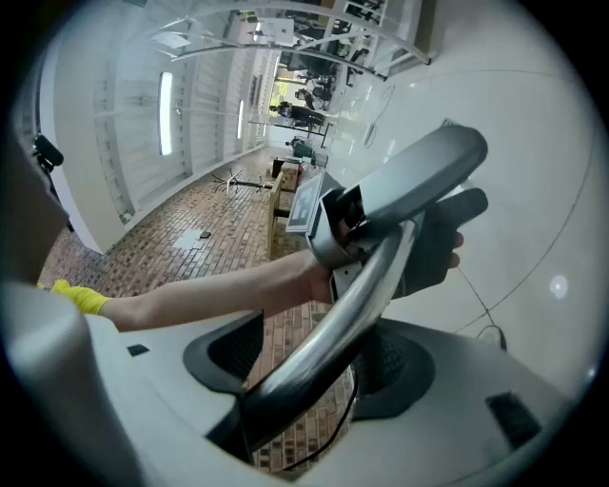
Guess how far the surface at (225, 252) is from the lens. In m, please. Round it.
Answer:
It's roughly 1.27 m from the lens.
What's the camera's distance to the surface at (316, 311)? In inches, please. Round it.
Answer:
Close to 41 in.
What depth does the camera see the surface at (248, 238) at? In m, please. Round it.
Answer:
Estimated at 1.49 m.
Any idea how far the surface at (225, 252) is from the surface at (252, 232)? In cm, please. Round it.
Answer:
Around 40 cm, point to point.
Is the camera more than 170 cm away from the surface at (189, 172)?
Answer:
Yep.
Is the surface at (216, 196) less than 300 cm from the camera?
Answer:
Yep.
